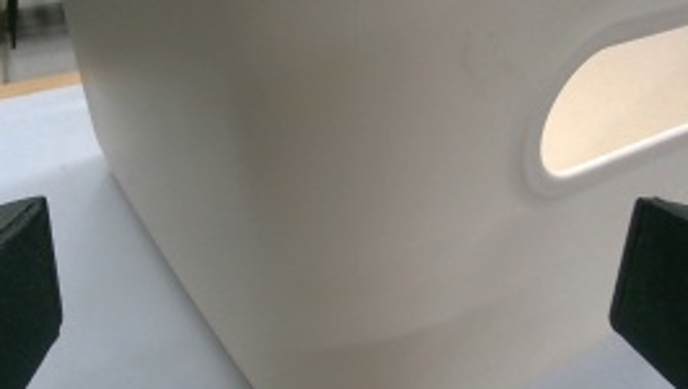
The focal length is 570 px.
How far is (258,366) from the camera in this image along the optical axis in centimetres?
15.3

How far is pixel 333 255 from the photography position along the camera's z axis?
0.111 metres

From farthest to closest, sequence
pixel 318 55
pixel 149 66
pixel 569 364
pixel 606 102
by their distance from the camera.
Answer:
pixel 606 102, pixel 569 364, pixel 149 66, pixel 318 55

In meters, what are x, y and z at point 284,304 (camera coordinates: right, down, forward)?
(-0.013, 0.025, 0.124)

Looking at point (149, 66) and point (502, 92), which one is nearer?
point (502, 92)

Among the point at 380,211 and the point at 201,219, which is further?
the point at 201,219

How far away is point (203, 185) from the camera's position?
0.138 metres

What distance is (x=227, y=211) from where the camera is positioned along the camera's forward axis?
5.06 inches

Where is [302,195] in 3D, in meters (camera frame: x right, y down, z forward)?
(-0.008, 0.000, 0.105)

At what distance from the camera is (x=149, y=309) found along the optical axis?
21.2 centimetres

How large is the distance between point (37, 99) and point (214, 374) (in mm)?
277

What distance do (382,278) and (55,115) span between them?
0.313 m

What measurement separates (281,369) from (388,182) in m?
0.064

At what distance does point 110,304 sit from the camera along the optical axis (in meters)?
0.214

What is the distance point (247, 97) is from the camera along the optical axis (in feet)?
0.327

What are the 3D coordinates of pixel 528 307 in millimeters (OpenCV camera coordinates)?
(47, 30, 153)

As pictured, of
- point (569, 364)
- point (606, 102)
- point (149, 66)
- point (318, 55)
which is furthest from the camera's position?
point (606, 102)

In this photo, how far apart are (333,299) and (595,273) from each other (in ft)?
0.280

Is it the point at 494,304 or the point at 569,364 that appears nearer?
the point at 494,304

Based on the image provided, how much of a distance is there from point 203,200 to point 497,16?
0.274 ft

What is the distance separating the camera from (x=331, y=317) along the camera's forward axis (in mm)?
122

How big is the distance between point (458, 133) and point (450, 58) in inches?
0.57

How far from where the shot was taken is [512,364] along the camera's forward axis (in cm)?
16.9
